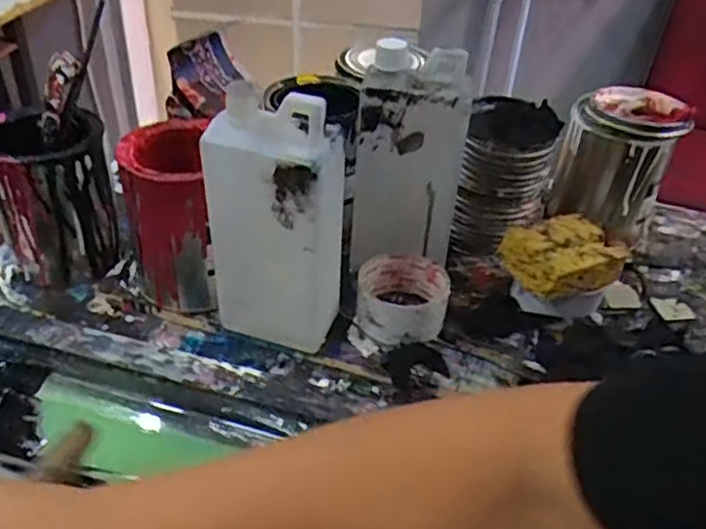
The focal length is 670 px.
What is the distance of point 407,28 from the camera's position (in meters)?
2.11

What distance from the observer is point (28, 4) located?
155.9 centimetres

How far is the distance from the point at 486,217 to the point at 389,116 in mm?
180

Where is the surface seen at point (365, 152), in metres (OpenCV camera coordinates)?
(0.011, -0.099, 0.593)

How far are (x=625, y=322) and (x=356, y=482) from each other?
1.410 ft

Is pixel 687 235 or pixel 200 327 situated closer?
pixel 200 327

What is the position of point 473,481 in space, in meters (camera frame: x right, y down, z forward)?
(0.056, 0.102, 0.314)

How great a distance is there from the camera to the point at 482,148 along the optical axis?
635 millimetres

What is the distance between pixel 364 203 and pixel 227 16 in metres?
1.78

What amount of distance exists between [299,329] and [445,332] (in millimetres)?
134

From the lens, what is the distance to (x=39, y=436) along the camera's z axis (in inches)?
19.75

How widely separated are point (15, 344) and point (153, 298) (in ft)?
0.40

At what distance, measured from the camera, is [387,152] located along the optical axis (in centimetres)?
58.4

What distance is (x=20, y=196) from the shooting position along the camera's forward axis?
59.3cm

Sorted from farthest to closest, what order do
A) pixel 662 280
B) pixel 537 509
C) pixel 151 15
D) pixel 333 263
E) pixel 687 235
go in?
pixel 151 15 → pixel 687 235 → pixel 662 280 → pixel 333 263 → pixel 537 509

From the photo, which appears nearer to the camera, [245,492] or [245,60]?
[245,492]

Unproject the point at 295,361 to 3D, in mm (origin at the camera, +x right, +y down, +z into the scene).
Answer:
(-51, 86, 587)

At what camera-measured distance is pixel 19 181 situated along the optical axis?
58.1 cm

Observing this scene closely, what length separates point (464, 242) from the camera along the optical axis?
0.70 m

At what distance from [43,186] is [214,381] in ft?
0.81

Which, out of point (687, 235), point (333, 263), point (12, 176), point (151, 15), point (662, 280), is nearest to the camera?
point (333, 263)

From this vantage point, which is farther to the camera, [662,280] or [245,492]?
[662,280]

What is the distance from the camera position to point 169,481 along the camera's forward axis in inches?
13.16
